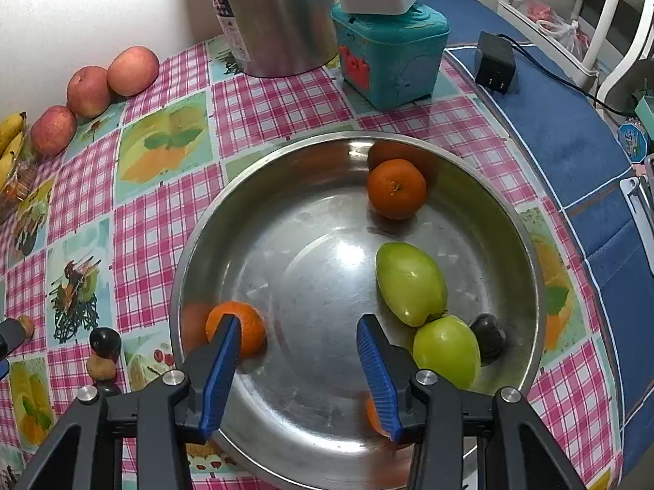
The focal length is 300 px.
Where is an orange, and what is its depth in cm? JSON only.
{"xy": [395, 182], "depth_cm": 17.4}
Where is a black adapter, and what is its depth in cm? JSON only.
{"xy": [495, 63], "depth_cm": 19.8}
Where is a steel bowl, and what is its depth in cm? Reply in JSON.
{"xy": [291, 237], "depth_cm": 21.0}
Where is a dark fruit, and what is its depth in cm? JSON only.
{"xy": [487, 331], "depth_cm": 14.6}
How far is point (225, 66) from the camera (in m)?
0.31
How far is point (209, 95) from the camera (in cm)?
28.5
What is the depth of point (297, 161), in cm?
20.1
